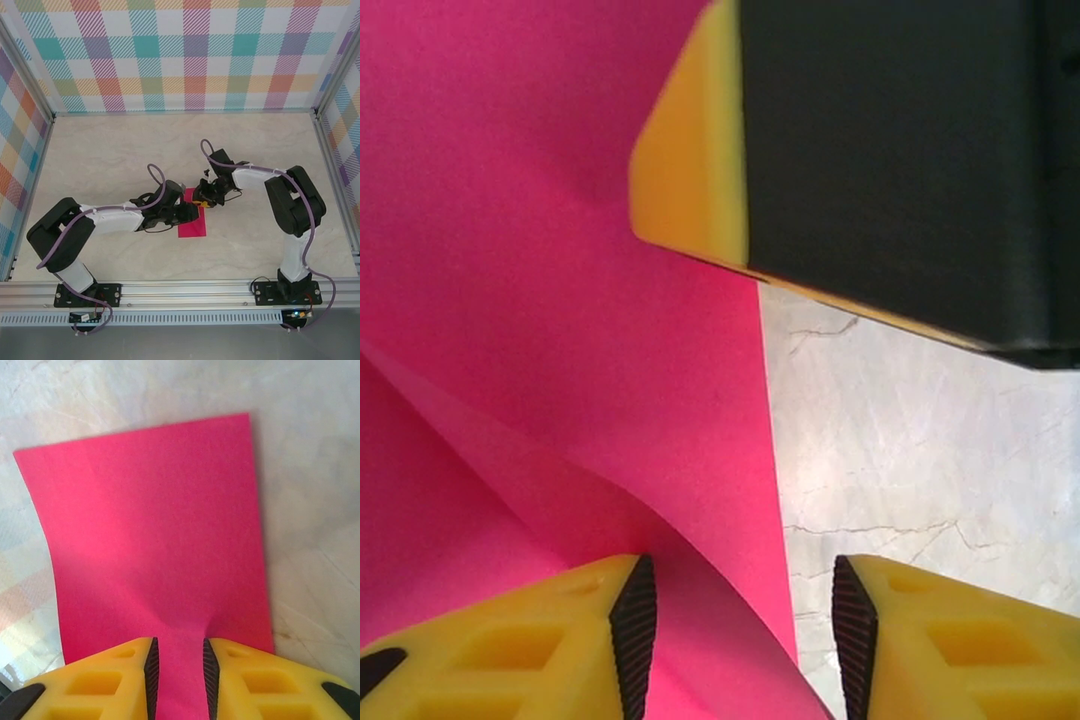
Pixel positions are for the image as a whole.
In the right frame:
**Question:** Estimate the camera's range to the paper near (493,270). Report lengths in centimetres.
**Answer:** 10.3 cm.

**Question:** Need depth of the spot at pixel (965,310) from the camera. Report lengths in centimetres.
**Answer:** 6.4 cm.

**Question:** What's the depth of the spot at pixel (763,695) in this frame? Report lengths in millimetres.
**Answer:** 139 mm.

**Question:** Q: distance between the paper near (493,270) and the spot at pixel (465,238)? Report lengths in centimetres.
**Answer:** 0.7 cm.

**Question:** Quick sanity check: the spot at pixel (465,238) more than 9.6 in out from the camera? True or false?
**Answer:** False.

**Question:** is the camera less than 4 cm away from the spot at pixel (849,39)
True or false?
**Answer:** False.

